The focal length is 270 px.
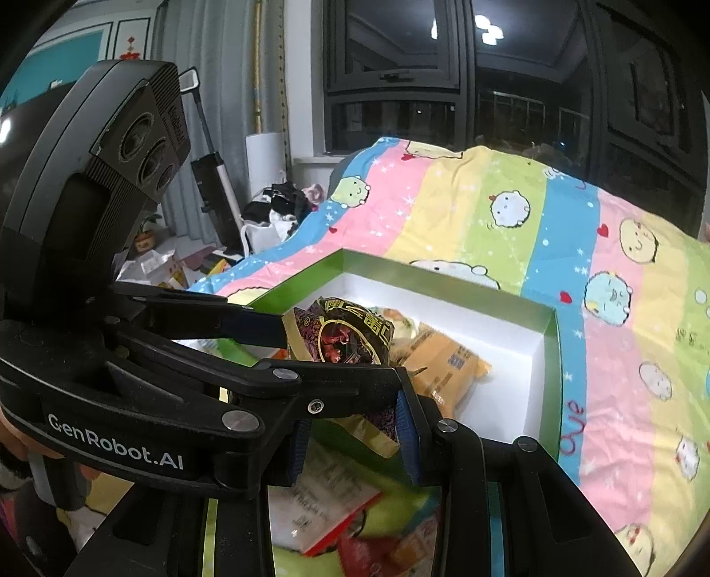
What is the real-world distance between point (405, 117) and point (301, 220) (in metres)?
0.831

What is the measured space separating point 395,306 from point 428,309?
1.70 inches

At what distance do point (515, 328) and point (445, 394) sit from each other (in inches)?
5.60

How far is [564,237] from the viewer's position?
0.364 m

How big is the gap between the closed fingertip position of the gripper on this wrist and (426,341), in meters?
0.112

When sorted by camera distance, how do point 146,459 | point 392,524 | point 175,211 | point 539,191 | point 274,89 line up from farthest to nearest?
point 175,211 → point 274,89 → point 539,191 → point 392,524 → point 146,459

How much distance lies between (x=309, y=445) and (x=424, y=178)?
49.8 centimetres

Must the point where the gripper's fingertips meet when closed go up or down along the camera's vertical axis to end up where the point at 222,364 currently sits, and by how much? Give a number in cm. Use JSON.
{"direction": "up", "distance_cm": 2.1}

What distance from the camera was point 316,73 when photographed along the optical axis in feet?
3.075

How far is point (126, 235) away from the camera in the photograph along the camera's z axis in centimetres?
8.2

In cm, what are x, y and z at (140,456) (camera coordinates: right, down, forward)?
(-4.0, 2.9, 3.4)

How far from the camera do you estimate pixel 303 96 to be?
998 mm

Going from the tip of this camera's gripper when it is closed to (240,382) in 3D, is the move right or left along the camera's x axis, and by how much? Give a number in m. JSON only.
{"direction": "left", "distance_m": 0.028}

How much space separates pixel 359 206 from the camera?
543 mm

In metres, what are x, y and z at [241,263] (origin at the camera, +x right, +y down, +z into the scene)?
(-0.191, -0.068, 0.441)

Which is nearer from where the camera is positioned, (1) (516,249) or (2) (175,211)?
(1) (516,249)

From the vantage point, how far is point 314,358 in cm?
9.8

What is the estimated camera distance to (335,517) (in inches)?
5.53

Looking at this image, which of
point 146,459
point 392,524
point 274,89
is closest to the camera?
point 146,459

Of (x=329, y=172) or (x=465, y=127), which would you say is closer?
(x=465, y=127)

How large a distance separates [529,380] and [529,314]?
2.76 inches

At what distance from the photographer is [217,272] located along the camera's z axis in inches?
41.37

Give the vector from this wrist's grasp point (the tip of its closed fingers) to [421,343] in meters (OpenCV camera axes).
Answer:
(0.056, -0.004, 0.091)

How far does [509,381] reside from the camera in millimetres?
241

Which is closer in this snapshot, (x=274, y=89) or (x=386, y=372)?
(x=386, y=372)

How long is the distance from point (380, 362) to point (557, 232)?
0.463 metres

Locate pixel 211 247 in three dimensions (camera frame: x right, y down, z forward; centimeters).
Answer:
(-90.8, -36.2, 157.5)
